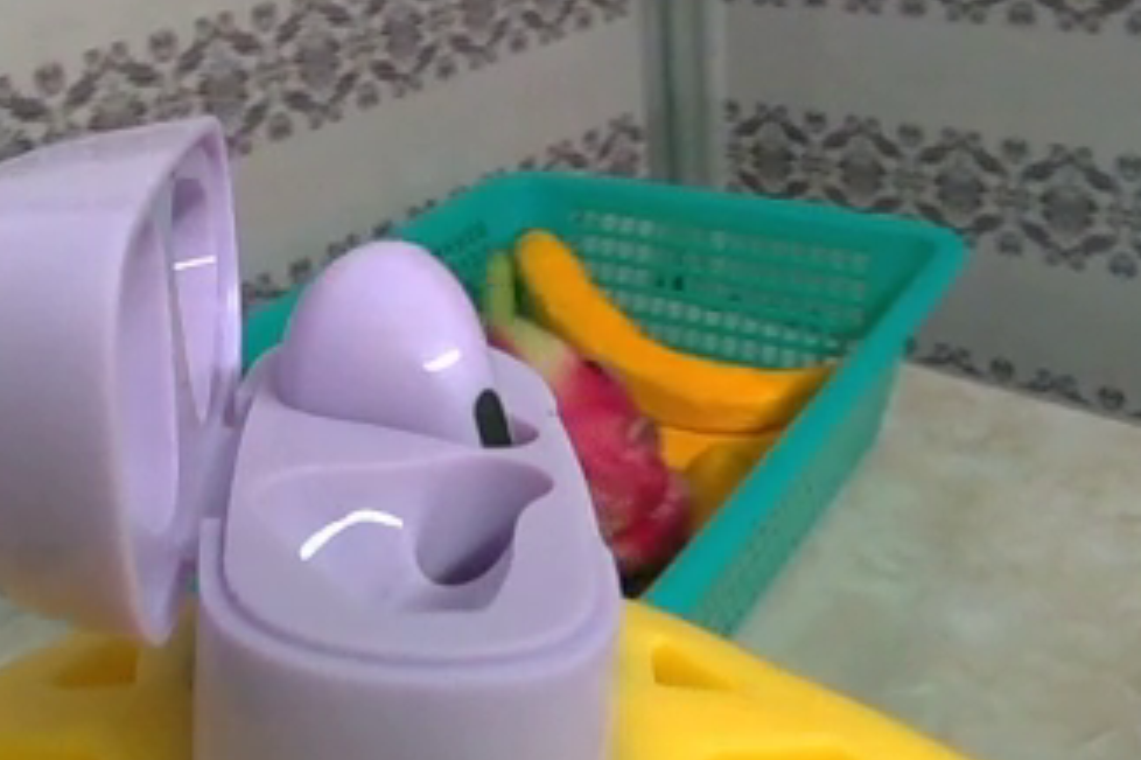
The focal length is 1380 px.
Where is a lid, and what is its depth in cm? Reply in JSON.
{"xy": [47, 344], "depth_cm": 6.4}
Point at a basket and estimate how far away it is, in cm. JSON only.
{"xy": [740, 278], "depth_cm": 70.4}
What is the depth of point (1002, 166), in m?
0.762
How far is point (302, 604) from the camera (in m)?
0.061
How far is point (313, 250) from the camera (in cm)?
71.3
